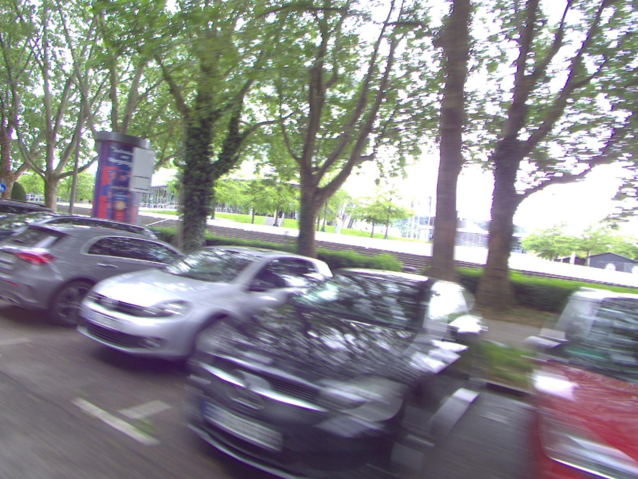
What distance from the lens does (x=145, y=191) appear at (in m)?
11.5

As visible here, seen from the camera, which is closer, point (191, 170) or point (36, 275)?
point (36, 275)

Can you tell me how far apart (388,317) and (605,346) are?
2115 millimetres

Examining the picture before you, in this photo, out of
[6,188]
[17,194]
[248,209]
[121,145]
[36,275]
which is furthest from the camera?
[248,209]

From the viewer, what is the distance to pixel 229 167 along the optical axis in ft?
68.1

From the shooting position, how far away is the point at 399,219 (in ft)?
154

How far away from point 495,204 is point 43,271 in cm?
1211

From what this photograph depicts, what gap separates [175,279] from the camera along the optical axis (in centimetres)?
493

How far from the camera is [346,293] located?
4861mm

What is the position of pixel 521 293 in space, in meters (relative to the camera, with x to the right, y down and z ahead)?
(7.02, 1.79, 13.92)

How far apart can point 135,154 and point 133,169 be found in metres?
0.43

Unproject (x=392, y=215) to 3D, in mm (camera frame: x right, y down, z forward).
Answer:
(8437, -2646, 46019)

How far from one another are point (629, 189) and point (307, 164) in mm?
12029

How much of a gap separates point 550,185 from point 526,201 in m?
0.93

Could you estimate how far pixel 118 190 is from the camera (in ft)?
39.3

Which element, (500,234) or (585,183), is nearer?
(500,234)

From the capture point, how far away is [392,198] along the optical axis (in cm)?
4579

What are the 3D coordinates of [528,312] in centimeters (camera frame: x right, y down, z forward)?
(653, 219, 1251)

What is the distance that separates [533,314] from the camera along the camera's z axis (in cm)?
1215

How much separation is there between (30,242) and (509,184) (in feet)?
40.6

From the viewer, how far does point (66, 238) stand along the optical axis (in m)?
5.68

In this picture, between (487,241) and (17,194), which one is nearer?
(487,241)

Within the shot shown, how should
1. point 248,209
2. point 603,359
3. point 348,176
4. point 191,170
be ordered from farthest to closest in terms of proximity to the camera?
1. point 248,209
2. point 191,170
3. point 348,176
4. point 603,359
